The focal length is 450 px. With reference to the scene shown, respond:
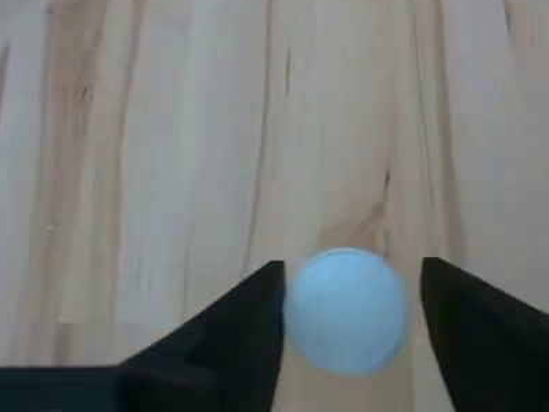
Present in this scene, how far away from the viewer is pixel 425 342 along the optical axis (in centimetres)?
14.5

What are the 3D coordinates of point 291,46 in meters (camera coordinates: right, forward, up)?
(0.007, 0.187, 0.067)

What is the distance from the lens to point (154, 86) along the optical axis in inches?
7.78

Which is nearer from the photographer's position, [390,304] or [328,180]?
[390,304]

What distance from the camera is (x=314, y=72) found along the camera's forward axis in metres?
0.181

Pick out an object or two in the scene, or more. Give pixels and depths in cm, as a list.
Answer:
- medicine bottle (345,310): 9.3 cm

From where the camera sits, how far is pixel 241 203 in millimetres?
173

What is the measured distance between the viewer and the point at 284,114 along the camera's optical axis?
0.179m

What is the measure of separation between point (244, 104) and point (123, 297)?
0.089 meters

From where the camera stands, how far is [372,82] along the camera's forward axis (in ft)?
0.569

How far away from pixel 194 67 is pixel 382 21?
0.082m

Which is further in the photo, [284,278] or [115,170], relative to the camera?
[115,170]

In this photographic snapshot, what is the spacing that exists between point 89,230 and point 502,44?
17.8 cm

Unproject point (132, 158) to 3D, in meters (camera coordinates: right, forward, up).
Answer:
(-0.059, 0.190, 0.020)

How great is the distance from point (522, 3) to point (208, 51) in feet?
0.426

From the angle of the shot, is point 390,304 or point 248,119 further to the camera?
point 248,119

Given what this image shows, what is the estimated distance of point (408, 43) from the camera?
0.174 metres

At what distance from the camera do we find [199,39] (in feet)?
0.652
